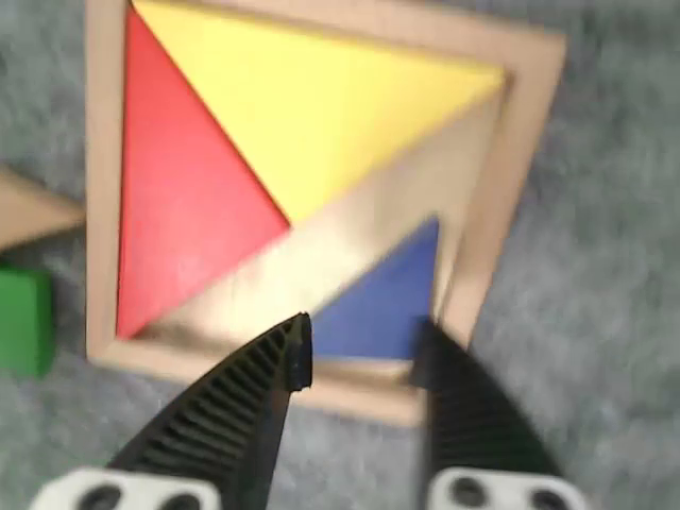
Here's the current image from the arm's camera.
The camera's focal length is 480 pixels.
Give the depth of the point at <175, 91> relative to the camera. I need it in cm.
About 13.7cm from the camera.

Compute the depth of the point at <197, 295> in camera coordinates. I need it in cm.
It's about 16.4cm away.

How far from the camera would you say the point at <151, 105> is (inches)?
Looks like 5.5in.

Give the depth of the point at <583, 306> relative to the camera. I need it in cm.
The camera is 16.0cm from the point at <583, 306>.

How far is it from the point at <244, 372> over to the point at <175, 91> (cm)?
Around 8.2cm, point to point.

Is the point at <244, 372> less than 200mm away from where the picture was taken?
Yes

